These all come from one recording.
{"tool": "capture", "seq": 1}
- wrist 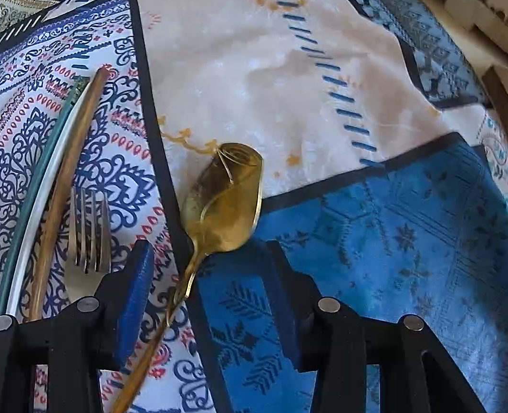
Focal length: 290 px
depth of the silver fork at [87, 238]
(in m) 0.121m
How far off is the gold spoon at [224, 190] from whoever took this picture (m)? 0.115m
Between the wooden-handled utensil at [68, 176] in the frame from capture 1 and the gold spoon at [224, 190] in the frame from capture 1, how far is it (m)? 0.084m
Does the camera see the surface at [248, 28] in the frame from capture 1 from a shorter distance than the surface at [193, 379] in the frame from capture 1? No
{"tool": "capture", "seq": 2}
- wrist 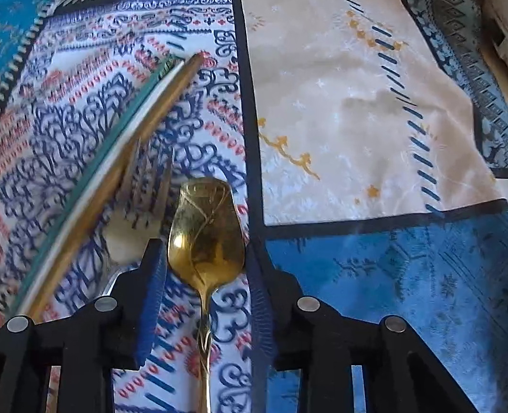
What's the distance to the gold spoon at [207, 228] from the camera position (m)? 0.106m
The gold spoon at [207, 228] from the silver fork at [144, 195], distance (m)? 0.044m
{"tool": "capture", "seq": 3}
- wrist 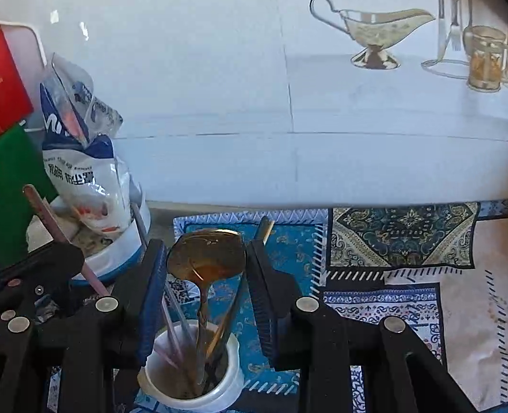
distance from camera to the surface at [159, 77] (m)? 0.317m
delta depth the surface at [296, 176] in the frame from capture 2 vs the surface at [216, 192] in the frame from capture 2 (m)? 0.029m
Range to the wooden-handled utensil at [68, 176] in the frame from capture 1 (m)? 0.129m
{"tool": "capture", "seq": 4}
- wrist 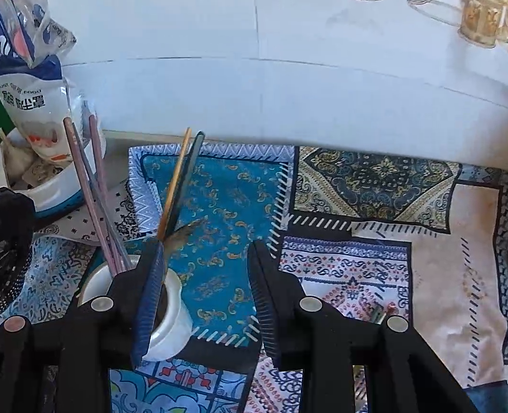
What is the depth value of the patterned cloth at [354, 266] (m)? 0.334m
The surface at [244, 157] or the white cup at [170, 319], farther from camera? The surface at [244, 157]
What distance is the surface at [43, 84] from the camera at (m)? 0.231m
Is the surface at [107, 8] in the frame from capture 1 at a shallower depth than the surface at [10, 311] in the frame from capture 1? No
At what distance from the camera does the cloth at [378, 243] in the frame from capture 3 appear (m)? 0.410m
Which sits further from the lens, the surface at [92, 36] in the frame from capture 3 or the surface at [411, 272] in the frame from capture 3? The surface at [411, 272] in the frame from capture 3
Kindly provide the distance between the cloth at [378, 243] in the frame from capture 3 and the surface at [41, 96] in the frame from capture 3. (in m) 0.481m
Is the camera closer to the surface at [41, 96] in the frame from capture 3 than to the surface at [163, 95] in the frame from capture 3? Yes
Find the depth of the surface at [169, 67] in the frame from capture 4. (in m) 0.312m
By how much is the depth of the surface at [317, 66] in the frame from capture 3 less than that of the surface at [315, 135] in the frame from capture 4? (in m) 0.080m
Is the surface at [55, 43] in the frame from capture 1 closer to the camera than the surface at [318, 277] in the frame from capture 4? Yes
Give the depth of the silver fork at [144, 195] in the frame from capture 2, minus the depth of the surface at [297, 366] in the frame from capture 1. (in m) 0.056m
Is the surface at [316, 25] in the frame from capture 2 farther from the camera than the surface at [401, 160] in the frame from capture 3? No
